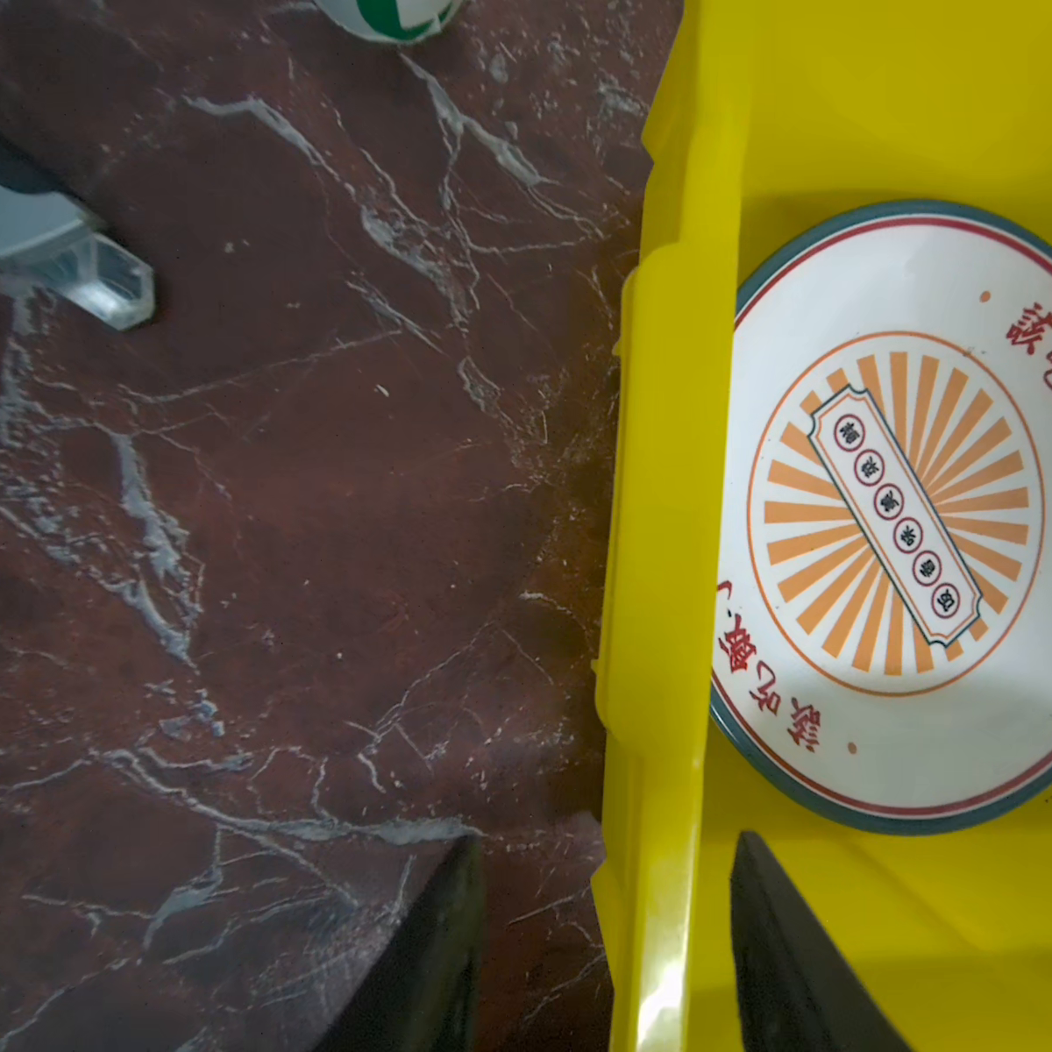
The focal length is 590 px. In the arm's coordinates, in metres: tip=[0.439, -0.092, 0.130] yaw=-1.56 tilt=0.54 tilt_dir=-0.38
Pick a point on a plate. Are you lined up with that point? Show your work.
Plate: pixel (943, 542)
Spot straight below the gripper: (528, 691)
Offset right in the image ≈ 0.154 m
Offset up in the image ≈ 0.047 m
Image right, in the arm's axes = (cos(yaw), sin(yaw)) = (cos(-1.56), sin(-1.56)) = (0.011, -1.000)
Image up, in the arm's axes = (-sin(yaw), cos(yaw)) = (1.000, 0.011)
Move = offset right × image right + offset up × image up = 0.154 × (0.011, -1.000) + 0.047 × (1.000, 0.011) = (0.049, -0.153) m
Target = tip + move = (0.439, -0.092) + (0.049, -0.153) = (0.488, -0.245) m
Length of the move = √(0.049² + (-0.153)²) = 0.161 m
Lined up (within 0.02 m)? 0.161 ≥ 0.02, so no
